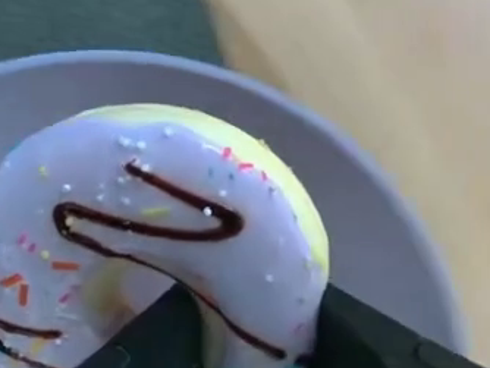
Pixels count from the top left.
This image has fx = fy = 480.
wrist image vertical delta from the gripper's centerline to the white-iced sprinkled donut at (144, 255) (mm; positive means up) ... +21
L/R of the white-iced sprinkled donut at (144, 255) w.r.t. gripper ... left
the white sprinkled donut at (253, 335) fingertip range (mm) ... 23
